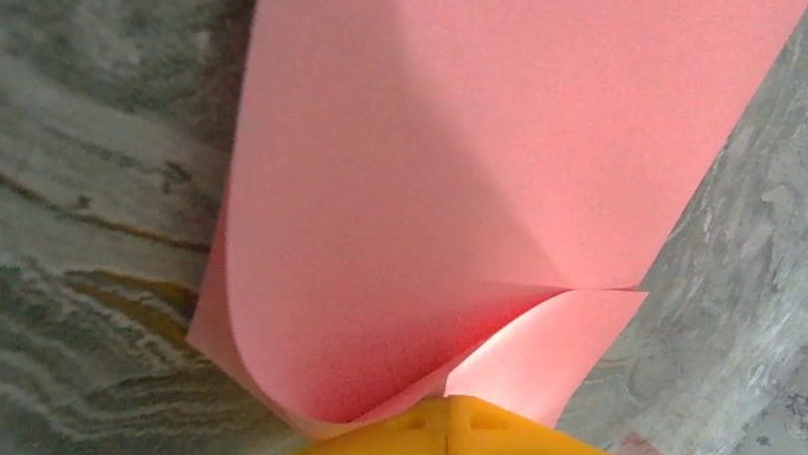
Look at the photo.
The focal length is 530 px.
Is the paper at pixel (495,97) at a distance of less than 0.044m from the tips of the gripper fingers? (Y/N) N
